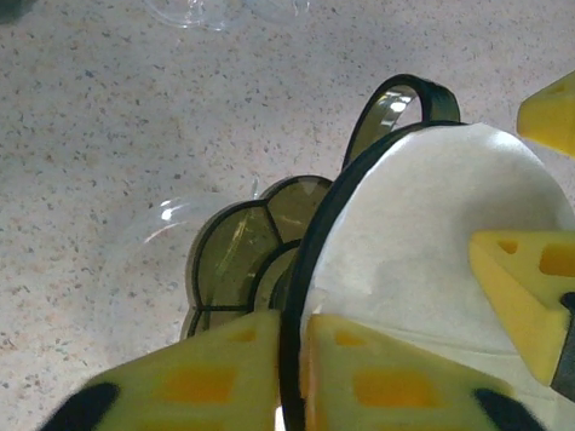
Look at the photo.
Prompt: How far are the fingers' ends from the dark olive translucent plastic dripper at (246, 251)?
Options: 0.073 metres | 0.016 metres | 0.034 metres
Response: 0.073 metres

Prompt: How far left or right of the fingertips is the white paper coffee filter at (433, 227)?
Options: 0.037 metres right | 0.037 metres left
Response: 0.037 metres right

Prompt: Along the tool's pointing axis, how far past the tip is the white paper coffee filter at (433, 227)?
Options: 0.025 metres | 0.037 metres
Response: 0.037 metres

